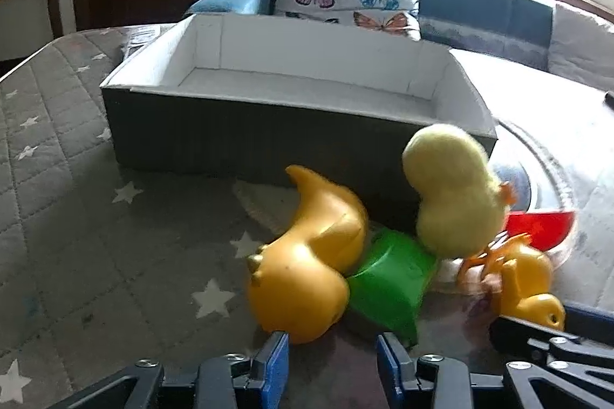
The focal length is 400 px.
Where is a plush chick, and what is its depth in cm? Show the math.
Pixel: (451, 193)
Opposite edges: (444, 124), (472, 256)
Size in the image = √((472 - 444)² + (256 - 124)²) = 135 px
True size ≈ 7.7 cm
Distance = focal length × true size / size in the image = 400 × 7.7 / 135 = 22.8 cm
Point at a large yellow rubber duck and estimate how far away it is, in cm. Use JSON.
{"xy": [311, 264], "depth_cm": 18.2}
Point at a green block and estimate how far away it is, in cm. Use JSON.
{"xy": [391, 280], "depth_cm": 20.0}
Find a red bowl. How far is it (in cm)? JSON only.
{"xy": [543, 226], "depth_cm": 24.6}
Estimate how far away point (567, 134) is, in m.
0.432
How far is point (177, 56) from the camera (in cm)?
34.3
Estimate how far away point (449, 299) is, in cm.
23.1
